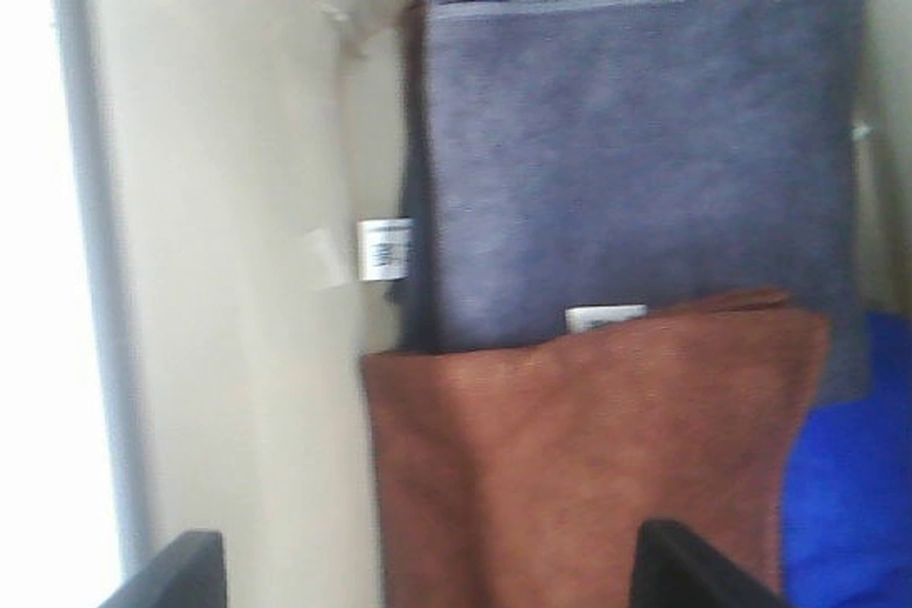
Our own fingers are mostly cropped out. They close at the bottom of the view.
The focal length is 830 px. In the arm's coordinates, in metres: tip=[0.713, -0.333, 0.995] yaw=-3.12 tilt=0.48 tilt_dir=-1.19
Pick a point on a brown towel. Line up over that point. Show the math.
Brown towel: at (589, 502)
Going straight down, the gripper lands at: (504, 492)
Gap right in the picture ≈ 0.033 m
Gap up in the picture ≈ -0.003 m
Picture right, in the arm's axes = (cos(yaw), sin(yaw)) = (cos(-3.12), sin(-3.12)) = (-1.000, -0.022)
Picture up, in the arm's axes = (-sin(yaw), cos(yaw)) = (0.022, -1.000)
Move = gap right × picture right + gap up × picture up = 0.033 × (-1.000, -0.022) + (-0.003) × (0.022, -1.000) = (-0.033, 0.002) m
Goal = tip + move = (0.713, -0.333) + (-0.033, 0.002) = (0.680, -0.331) m
Distance to move = √((-0.033)² + 0.002²) = 0.033 m
Lined up before the move (within 0.02 m)? 0.033 ≥ 0.02, so no
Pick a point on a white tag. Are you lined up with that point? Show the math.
White tag: at (384, 250)
Going straight down, the gripper lands at: (504, 492)
Gap right in the picture ≈ -0.056 m
Gap up in the picture ≈ 0.105 m
Picture right, in the arm's axes = (cos(yaw), sin(yaw)) = (cos(-3.12), sin(-3.12)) = (-1.000, -0.022)
Picture up, in the arm's axes = (-sin(yaw), cos(yaw)) = (0.022, -1.000)
Move = gap right × picture right + gap up × picture up = -0.056 × (-1.000, -0.022) + 0.105 × (0.022, -1.000) = (0.058, -0.104) m
Goal = tip + move = (0.713, -0.333) + (0.058, -0.104) = (0.771, -0.437) m
Distance to move = √(0.058² + (-0.104)²) = 0.119 m
Lined up (within 0.02 m)? 0.119 ≥ 0.02, so no
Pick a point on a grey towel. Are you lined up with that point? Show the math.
Grey towel: at (639, 150)
Going straight down, the gripper lands at: (504, 492)
Gap right in the picture ≈ 0.054 m
Gap up in the picture ≈ 0.139 m
Picture right, in the arm's axes = (cos(yaw), sin(yaw)) = (cos(-3.12), sin(-3.12)) = (-1.000, -0.022)
Picture up, in the arm's axes = (-sin(yaw), cos(yaw)) = (0.022, -1.000)
Move = gap right × picture right + gap up × picture up = 0.054 × (-1.000, -0.022) + 0.139 × (0.022, -1.000) = (-0.051, -0.140) m
Goal = tip + move = (0.713, -0.333) + (-0.051, -0.140) = (0.662, -0.473) m
Distance to move = √((-0.051)² + (-0.140)²) = 0.149 m
Lined up (within 0.02 m)? 0.149 ≥ 0.02, so no
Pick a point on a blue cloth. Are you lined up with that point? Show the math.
Blue cloth: at (864, 518)
Going straight down, the gripper lands at: (504, 492)
Gap right in the picture ≈ 0.141 m
Gap up in the picture ≈ -0.009 m
Picture right, in the arm's axes = (cos(yaw), sin(yaw)) = (cos(-3.12), sin(-3.12)) = (-1.000, -0.022)
Picture up, in the arm's axes = (-sin(yaw), cos(yaw)) = (0.022, -1.000)
Move = gap right × picture right + gap up × picture up = 0.141 × (-1.000, -0.022) + (-0.009) × (0.022, -1.000) = (-0.141, 0.006) m
Goal = tip + move = (0.713, -0.333) + (-0.141, 0.006) = (0.572, -0.327) m
Distance to move = √((-0.141)² + 0.006²) = 0.141 m
Lined up (within 0.02 m)? 0.141 ≥ 0.02, so no
